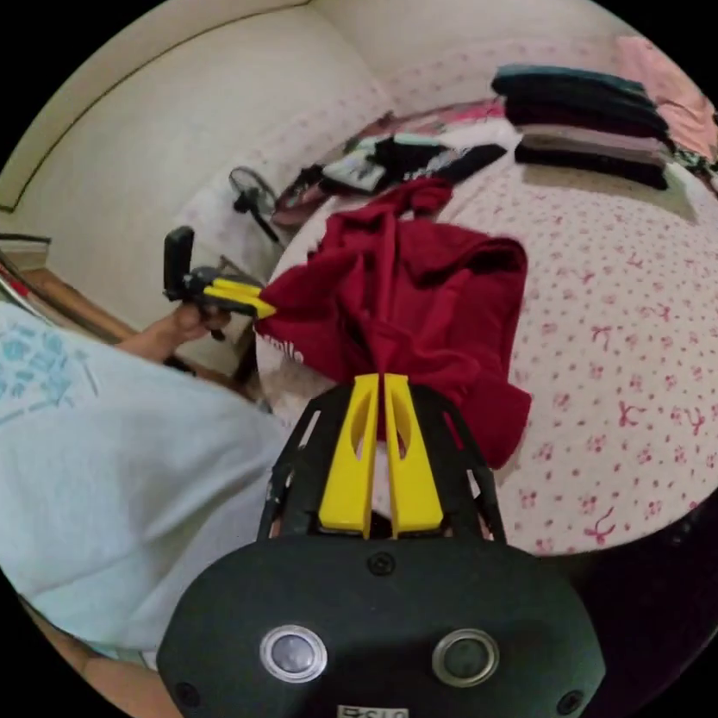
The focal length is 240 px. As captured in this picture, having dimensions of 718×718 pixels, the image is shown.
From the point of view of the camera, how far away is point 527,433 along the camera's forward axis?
17.6 cm

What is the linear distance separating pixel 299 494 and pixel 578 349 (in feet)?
0.873

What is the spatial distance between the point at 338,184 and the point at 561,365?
0.782 meters

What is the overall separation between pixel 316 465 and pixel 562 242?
1.258 ft

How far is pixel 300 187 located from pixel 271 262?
0.649 metres

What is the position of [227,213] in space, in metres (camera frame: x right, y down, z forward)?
(-1.008, -1.113, 1.516)

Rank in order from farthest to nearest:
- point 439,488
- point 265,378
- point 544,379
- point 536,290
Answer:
point 265,378 > point 536,290 > point 544,379 > point 439,488

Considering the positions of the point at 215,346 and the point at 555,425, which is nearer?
the point at 555,425

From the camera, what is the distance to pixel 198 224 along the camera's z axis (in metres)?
1.428

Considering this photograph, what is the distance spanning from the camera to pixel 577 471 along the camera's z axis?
133 millimetres

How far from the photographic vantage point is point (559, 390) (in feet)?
0.570

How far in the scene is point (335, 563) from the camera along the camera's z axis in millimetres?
41

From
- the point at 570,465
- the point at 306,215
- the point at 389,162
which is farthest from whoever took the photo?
the point at 306,215

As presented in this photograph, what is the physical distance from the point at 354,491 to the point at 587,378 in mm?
237

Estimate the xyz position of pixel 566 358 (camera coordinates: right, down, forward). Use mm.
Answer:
(203, -5, 181)

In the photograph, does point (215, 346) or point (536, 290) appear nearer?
point (536, 290)

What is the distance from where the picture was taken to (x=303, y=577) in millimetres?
38

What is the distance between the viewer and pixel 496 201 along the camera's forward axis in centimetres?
33.8

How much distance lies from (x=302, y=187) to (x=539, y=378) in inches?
82.04

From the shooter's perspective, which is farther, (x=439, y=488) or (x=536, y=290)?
(x=536, y=290)

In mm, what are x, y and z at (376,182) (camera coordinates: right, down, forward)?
(38, -483, 562)

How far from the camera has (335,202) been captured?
2.496ft

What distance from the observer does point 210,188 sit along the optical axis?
136.5cm
